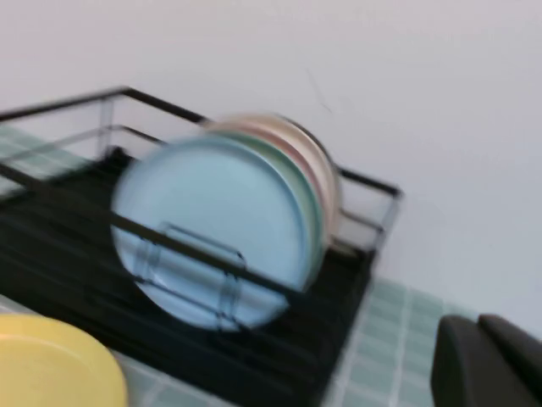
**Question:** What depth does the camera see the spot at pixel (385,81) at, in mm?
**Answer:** That's 540 mm.

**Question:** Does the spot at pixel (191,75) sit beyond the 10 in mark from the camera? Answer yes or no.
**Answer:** yes

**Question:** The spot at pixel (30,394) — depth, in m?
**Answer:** Estimated at 0.369 m.

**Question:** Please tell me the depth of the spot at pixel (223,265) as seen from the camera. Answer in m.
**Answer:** Around 0.380 m.

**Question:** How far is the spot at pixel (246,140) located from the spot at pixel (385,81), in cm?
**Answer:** I'd say 20.0 cm.

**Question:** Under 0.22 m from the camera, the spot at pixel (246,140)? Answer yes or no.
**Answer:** no

